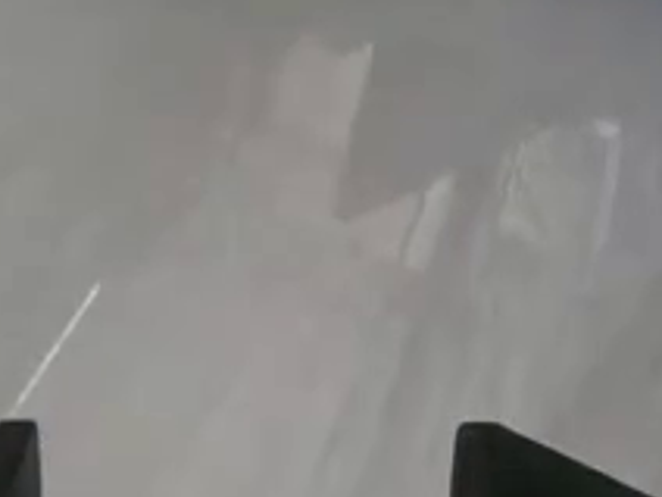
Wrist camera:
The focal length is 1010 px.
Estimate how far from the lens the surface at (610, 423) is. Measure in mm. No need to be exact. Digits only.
208

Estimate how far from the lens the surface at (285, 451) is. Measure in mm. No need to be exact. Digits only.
176

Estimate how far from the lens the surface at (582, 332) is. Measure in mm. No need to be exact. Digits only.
223

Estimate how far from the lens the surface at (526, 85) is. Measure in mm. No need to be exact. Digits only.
284

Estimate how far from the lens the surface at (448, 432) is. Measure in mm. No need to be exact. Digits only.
192

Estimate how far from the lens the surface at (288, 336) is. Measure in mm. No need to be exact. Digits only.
194

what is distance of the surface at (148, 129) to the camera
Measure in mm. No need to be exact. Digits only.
221

